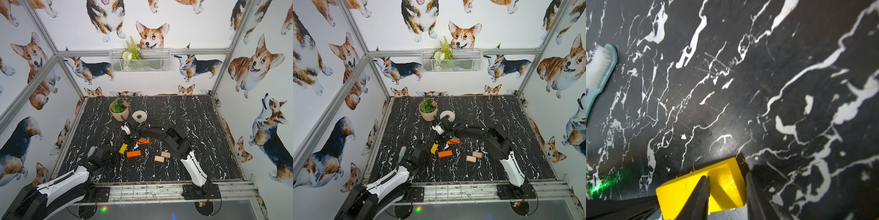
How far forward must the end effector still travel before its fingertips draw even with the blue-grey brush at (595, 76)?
For the fingertips to be even with the blue-grey brush at (595, 76), the arm must advance 0.108 m.
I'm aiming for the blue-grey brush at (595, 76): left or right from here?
Horizontally, the blue-grey brush at (595, 76) is offset from the gripper to the left.
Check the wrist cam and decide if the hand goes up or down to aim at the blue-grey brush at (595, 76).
In the wrist camera frame, the gripper points at the blue-grey brush at (595, 76) by going up.
